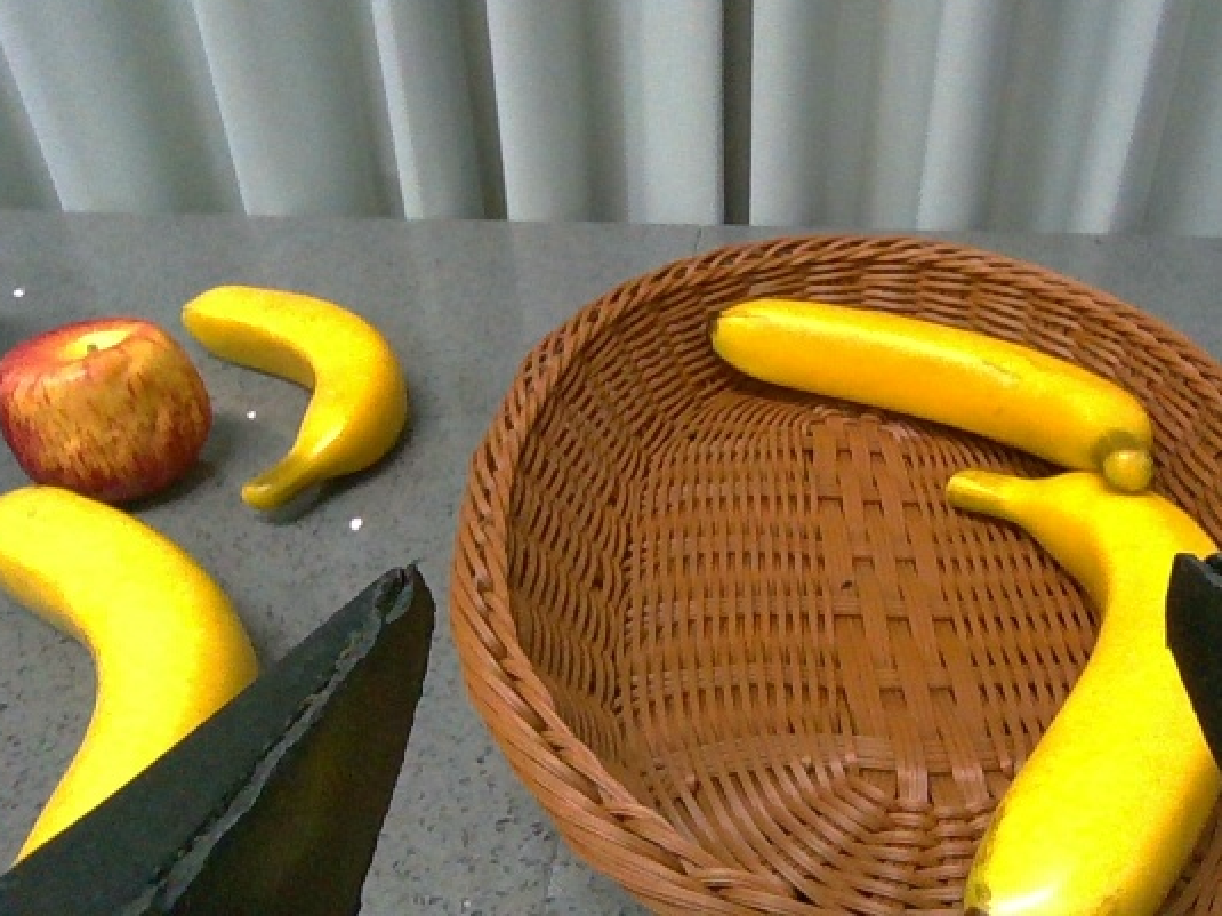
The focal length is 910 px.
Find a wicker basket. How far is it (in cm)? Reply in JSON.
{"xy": [770, 677], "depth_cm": 27.3}
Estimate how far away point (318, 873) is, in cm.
7.6
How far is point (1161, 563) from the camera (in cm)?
26.1
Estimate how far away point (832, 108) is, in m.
0.62
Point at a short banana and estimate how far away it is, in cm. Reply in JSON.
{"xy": [1099, 818], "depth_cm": 18.8}
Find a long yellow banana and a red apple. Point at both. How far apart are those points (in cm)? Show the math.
Long yellow banana: pixel (1008, 391), depth ≈ 34.1 cm
Red apple: pixel (106, 414), depth ≈ 33.8 cm
Difference in the image plane ≈ 33.8 cm
Depth difference = 34.1 - 33.8 = 0.3 cm
Distance = √(difference in the image plane² + depth difference²) = √(33.8² + 0.3²) = 33.8 cm
